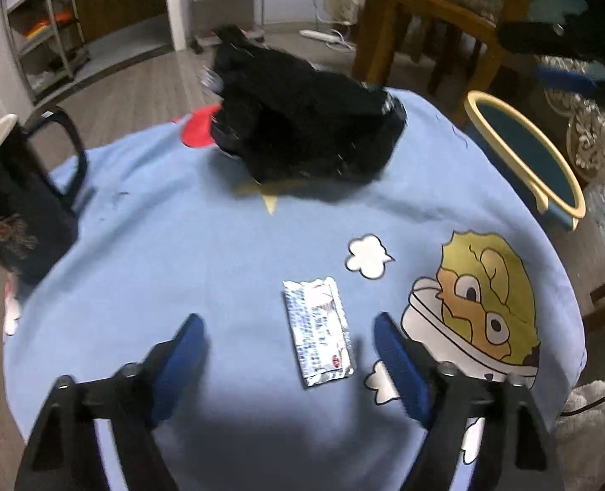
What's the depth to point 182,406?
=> That's 4 in.
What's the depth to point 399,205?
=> That's 7 in.
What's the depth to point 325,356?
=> That's 5 in.
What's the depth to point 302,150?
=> That's 6 in.
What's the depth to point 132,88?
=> That's 29 in.
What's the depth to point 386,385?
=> That's 5 in.
